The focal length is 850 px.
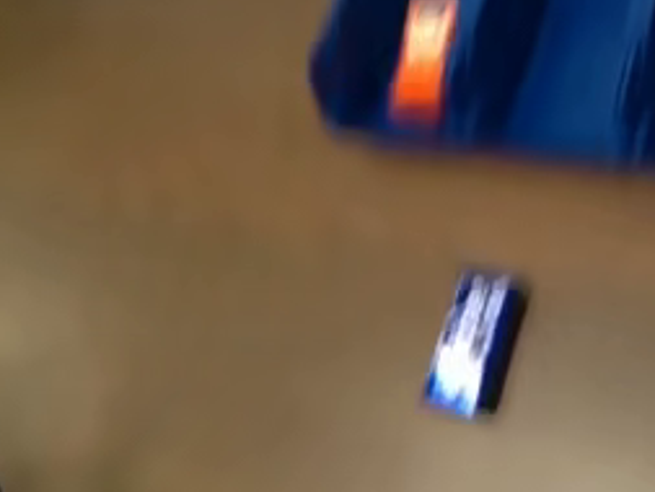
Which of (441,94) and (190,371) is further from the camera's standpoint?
(190,371)

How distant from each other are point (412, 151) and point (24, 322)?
335mm

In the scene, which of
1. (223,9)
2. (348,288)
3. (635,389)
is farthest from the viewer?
(223,9)

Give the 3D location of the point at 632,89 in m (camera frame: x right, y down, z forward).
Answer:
(0.155, -0.079, 0.414)

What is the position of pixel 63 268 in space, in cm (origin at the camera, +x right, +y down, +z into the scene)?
(-20.2, 1.7, 68.1)

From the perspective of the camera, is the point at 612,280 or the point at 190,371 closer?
the point at 612,280

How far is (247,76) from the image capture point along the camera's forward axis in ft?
2.186

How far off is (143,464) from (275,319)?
127mm

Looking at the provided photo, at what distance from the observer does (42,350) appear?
65.4 cm

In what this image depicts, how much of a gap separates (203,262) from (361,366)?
15.6 cm

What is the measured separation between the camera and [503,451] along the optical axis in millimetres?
449

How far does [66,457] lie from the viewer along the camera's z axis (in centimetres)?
60.1

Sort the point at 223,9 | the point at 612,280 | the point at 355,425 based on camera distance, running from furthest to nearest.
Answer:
1. the point at 223,9
2. the point at 355,425
3. the point at 612,280

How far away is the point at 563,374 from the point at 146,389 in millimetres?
286

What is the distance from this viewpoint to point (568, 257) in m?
0.473

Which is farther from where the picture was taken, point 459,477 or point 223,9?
point 223,9

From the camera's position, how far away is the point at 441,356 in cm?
46.3

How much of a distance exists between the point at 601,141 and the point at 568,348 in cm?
11.8

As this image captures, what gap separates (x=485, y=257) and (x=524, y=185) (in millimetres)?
51

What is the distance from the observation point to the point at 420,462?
0.470 meters

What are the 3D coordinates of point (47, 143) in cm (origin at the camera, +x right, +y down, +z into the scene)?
(-23.9, -8.9, 75.7)

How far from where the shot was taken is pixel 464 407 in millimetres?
448

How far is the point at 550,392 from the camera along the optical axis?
448 millimetres
